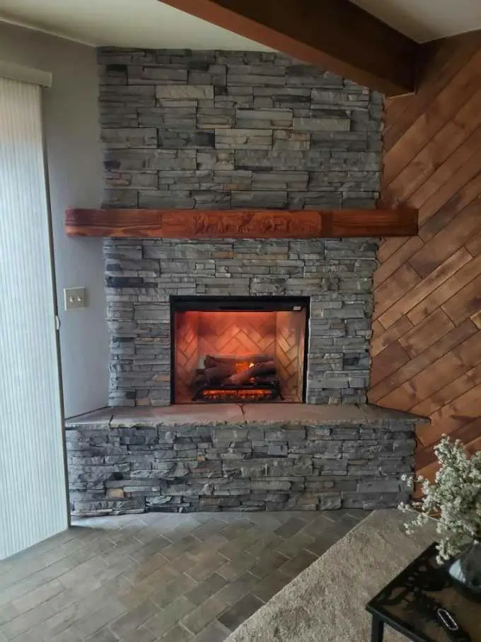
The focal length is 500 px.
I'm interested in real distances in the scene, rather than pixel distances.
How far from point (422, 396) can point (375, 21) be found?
183 centimetres

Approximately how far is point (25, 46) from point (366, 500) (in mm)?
2852

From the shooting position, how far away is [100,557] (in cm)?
237

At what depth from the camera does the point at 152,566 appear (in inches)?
91.2

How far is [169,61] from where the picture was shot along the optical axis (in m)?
2.51

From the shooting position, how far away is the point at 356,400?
290cm

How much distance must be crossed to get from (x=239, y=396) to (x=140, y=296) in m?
0.84

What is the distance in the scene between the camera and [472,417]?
255 centimetres

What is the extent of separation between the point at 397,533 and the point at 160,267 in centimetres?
186

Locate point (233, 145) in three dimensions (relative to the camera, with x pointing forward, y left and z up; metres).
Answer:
(2.61, 0.03, 0.91)

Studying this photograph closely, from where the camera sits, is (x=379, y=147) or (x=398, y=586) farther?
(x=379, y=147)

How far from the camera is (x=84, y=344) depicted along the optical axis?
2682 mm

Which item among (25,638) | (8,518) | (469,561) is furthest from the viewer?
(8,518)

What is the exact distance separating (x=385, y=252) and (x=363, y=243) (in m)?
0.13

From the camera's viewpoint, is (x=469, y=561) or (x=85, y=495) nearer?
(x=469, y=561)

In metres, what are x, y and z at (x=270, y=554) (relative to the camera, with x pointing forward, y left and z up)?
(2.42, -0.15, -1.13)

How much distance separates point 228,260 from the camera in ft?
8.88

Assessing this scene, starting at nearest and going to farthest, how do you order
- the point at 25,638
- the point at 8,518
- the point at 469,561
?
the point at 469,561 < the point at 25,638 < the point at 8,518

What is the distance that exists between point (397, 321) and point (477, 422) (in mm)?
649

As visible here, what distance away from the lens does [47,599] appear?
213cm

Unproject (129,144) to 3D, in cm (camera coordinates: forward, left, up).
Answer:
(257, 57, 90)

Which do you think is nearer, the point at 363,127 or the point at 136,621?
the point at 136,621

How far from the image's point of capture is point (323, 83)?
2.58 m
